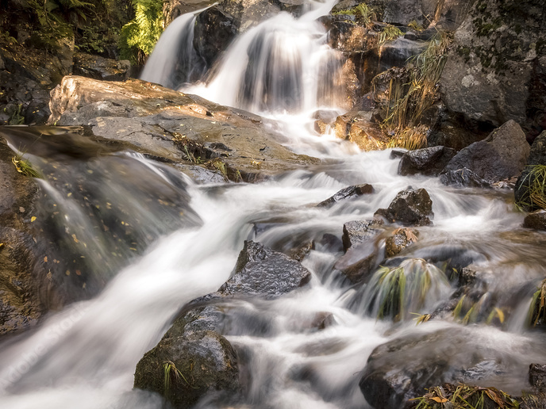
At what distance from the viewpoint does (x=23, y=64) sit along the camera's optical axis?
11.0 metres

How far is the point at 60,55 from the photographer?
1245 centimetres

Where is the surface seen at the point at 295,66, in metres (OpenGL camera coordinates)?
(0.55, 3.50, -11.14)

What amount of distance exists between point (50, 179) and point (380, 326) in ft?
12.0

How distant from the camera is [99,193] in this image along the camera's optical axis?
189 inches

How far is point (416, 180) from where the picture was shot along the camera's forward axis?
22.0 ft

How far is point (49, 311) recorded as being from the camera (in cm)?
362

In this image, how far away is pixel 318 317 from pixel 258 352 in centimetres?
63

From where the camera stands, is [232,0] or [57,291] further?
[232,0]

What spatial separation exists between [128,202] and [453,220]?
386 centimetres

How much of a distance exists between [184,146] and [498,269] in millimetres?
5119

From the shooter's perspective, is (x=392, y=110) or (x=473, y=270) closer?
(x=473, y=270)

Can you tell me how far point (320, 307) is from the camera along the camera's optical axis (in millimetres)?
3874

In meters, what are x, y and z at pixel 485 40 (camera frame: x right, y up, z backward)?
(3.35, 2.61, -7.17)

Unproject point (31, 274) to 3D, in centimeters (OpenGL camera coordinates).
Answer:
(-212, -61, -362)

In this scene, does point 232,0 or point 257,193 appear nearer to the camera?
point 257,193

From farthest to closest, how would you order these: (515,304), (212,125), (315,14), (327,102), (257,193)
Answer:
(315,14)
(327,102)
(212,125)
(257,193)
(515,304)

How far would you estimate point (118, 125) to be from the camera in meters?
7.33

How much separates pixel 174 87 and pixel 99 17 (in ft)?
15.9

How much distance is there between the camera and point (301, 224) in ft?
17.2

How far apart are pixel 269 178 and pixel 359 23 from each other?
6.02 m

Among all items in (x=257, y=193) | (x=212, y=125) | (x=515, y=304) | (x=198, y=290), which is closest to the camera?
(x=515, y=304)

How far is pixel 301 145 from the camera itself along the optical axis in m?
8.80
